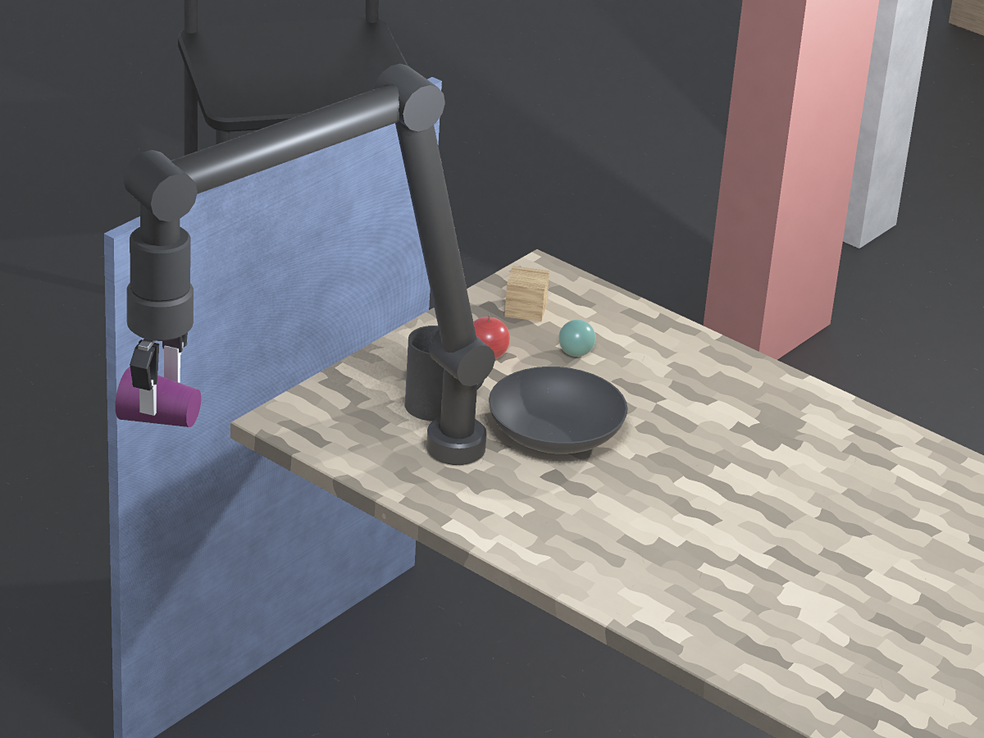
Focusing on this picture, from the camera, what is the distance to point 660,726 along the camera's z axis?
4.448 metres

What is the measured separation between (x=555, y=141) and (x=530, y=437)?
254.0cm

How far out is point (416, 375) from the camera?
12.449 ft

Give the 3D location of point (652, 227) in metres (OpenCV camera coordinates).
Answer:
(0.351, -0.309, 5.867)

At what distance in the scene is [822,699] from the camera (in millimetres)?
3352

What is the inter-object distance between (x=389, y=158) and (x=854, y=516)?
1009 mm

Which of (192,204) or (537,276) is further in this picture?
(537,276)

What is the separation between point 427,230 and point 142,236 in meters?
0.425

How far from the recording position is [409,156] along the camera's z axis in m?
3.435

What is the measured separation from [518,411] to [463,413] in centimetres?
15.5

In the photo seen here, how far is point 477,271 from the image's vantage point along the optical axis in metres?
5.664

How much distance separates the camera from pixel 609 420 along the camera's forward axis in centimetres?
382.1

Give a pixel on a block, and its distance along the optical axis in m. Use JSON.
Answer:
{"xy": [526, 293], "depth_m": 4.050}

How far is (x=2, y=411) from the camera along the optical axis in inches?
201.32

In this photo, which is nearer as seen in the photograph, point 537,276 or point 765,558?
point 765,558

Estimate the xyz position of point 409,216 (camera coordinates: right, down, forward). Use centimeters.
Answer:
(-13.3, -24.8, 434.1)

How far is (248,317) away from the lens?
4106 mm

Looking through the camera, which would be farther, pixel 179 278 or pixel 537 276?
pixel 537 276

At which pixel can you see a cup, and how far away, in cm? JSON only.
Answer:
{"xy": [168, 403], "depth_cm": 337.0}
